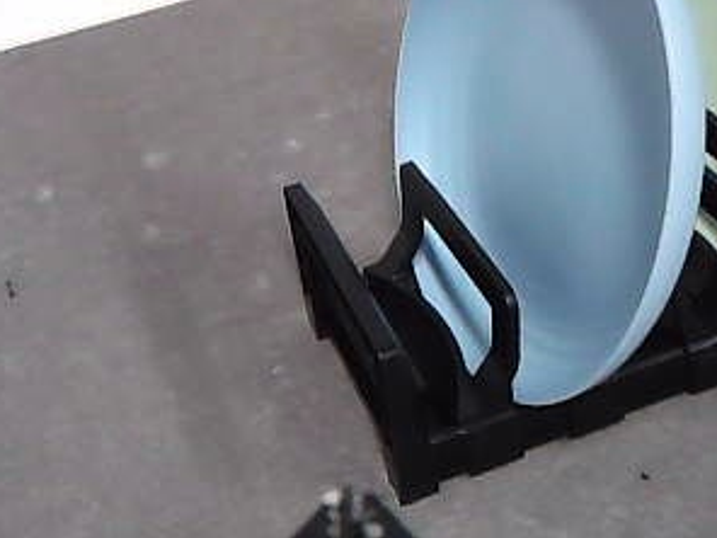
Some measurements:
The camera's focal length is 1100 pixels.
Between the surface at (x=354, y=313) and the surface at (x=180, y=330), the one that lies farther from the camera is the surface at (x=180, y=330).
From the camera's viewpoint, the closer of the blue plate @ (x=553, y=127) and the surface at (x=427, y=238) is the blue plate @ (x=553, y=127).
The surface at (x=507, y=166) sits 44.7 cm from the camera.
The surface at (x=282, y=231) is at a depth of 55.3 cm.
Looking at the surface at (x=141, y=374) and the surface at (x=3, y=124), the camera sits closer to the surface at (x=141, y=374).
